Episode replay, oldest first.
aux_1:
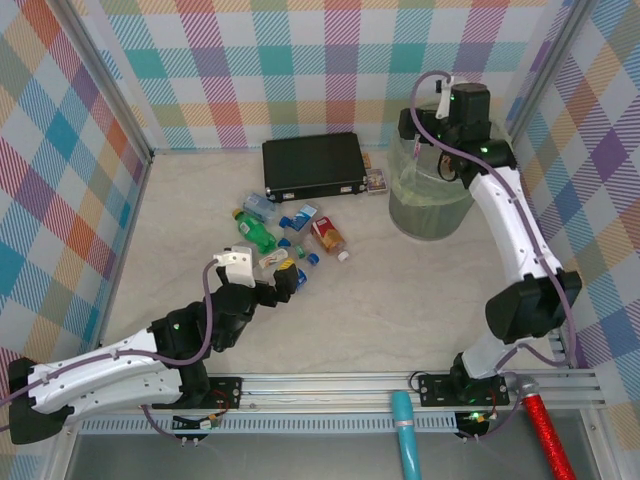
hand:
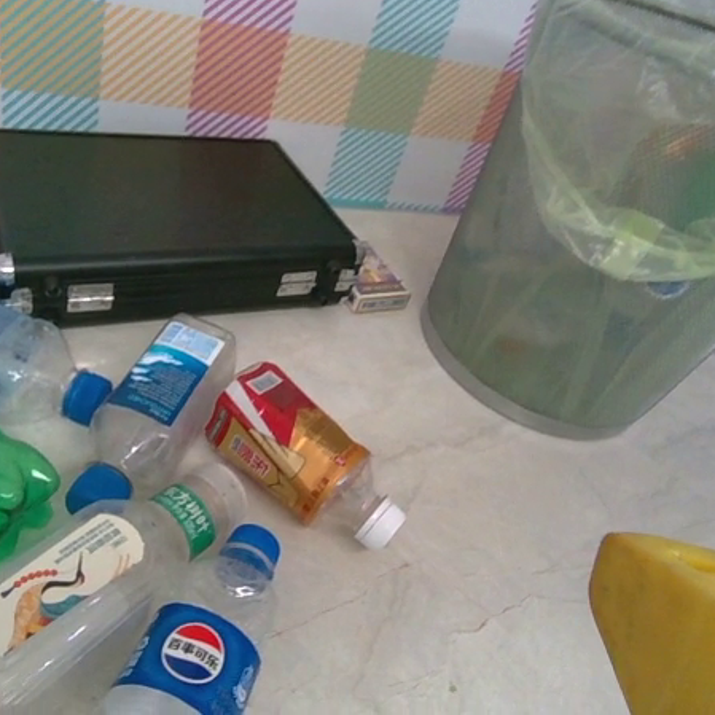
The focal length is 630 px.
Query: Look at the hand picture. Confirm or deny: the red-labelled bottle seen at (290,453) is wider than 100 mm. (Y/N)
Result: N.
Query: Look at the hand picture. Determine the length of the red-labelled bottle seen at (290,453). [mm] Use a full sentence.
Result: Physically, the red-labelled bottle seen at (290,453) is about 129 mm in length.
